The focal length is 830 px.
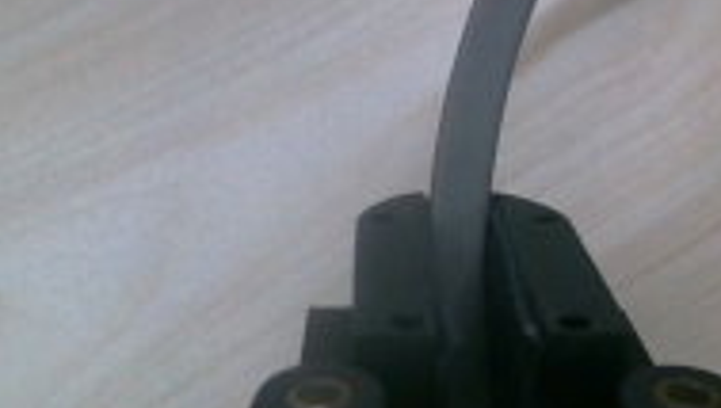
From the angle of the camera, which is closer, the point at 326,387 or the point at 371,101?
the point at 326,387

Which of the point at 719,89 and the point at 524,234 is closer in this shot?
the point at 524,234

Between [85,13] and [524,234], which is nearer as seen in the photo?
[524,234]

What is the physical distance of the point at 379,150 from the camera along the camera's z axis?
0.175 metres

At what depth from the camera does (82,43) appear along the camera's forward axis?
17.5 centimetres

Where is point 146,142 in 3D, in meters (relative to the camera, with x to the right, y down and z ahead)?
(-0.044, -0.013, 0.173)

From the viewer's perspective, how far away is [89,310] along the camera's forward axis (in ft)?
0.550

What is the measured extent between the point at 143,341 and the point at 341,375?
102mm

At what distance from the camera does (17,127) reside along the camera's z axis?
17.2 centimetres

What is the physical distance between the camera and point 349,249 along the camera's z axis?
0.172m

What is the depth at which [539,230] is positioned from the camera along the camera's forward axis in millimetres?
97

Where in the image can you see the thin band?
(467, 215)

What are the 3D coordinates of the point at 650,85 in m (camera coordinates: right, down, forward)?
(0.064, -0.026, 0.180)

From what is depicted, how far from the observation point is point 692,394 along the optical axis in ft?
0.237

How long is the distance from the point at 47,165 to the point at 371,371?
4.56 inches

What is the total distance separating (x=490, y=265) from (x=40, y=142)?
11.3cm

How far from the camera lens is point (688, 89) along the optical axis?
180 mm

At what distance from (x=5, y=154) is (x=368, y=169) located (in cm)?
7.5
